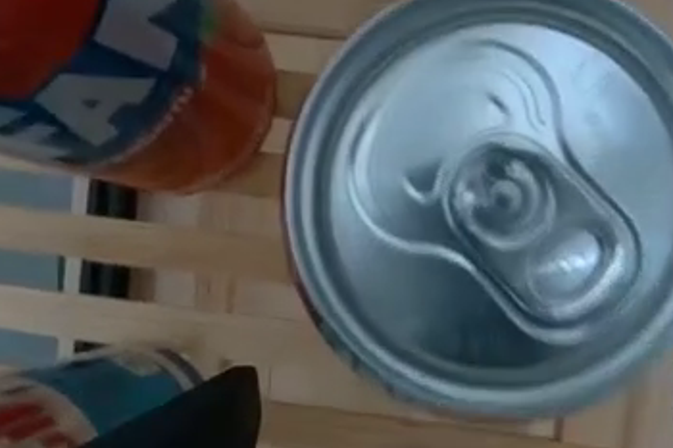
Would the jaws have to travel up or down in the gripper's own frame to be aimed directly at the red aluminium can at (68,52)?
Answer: up
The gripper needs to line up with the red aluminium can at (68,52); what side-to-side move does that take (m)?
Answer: 0.07 m to the left
